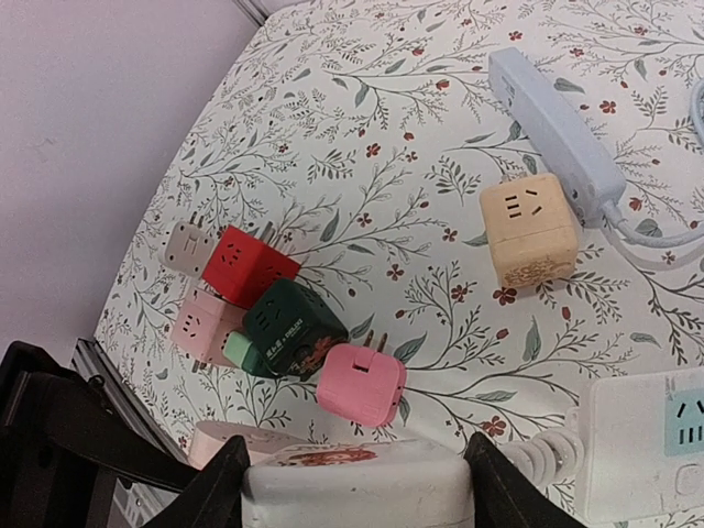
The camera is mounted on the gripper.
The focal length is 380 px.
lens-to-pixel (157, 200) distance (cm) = 55.5
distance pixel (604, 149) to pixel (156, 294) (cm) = 52.7
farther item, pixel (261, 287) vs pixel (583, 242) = pixel (261, 287)
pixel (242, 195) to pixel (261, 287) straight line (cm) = 16.5
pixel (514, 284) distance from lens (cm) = 24.7
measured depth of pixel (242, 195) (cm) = 44.4
